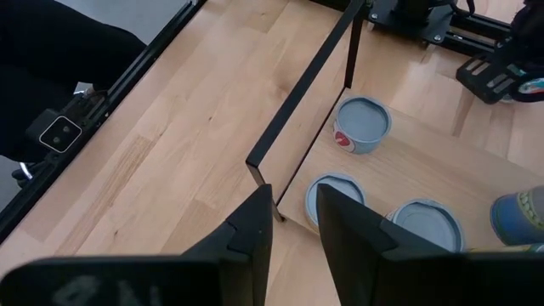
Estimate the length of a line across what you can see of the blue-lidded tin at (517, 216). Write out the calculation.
Actual span ≈ 5.4 cm
Edge pixels: (517, 193), (517, 244)
Apparent span = 244 - 193 = 51 px
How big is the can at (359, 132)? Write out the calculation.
Actual span ≈ 6.9 cm
Edge pixels: (353, 152), (370, 99)
Apparent span = √((370 - 353)² + (152 - 99)²) = 56 px
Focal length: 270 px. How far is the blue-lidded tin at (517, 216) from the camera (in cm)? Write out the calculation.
Depth = focal length · actual span / apparent span = 270 · 5.4 / 51 = 28.6 cm
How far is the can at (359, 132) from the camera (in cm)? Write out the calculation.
Depth = focal length · actual span / apparent span = 270 · 6.9 / 56 = 33.3 cm
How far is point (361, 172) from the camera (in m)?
0.331
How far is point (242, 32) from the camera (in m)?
0.470
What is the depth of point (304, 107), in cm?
41.1
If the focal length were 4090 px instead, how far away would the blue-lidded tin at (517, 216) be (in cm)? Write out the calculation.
Depth = focal length · actual span / apparent span = 4090 · 5.4 / 51 = 433.1 cm
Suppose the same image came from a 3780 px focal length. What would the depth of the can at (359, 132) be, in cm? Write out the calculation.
Depth = focal length · actual span / apparent span = 3780 · 6.9 / 56 = 465.8 cm
